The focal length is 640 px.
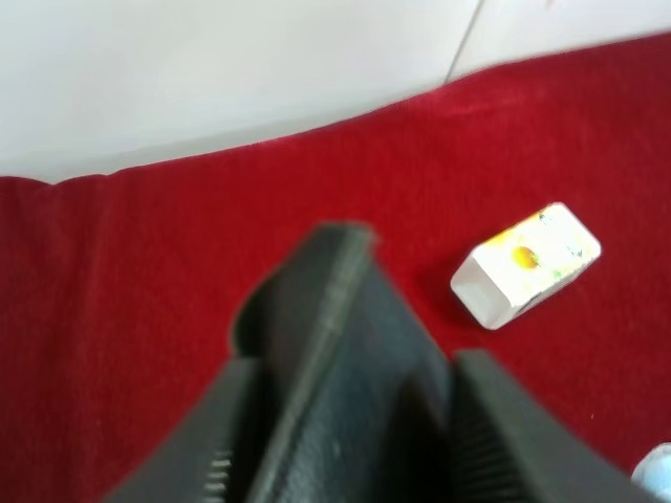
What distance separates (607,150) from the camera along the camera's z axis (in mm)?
462

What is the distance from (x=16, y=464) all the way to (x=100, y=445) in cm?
3.6

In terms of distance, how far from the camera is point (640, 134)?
1.563ft

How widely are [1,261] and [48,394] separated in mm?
80

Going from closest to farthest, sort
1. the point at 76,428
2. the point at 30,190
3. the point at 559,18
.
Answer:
1. the point at 76,428
2. the point at 30,190
3. the point at 559,18

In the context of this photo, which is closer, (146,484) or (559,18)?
(146,484)

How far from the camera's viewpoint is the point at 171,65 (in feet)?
1.150

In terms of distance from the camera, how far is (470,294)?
1.089 feet

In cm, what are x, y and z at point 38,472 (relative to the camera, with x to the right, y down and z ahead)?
(-13.4, 9.8, 28.9)

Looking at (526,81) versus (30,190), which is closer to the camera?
(30,190)

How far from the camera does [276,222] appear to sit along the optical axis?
0.389m

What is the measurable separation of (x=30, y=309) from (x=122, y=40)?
0.144 metres

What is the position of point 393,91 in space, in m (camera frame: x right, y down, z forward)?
(0.038, -0.111, 0.441)

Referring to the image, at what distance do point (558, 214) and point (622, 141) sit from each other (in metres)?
0.188

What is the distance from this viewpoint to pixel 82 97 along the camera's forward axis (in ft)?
1.144

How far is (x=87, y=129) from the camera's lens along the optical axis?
37.0 cm

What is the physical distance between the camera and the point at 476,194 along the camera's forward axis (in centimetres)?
41.8
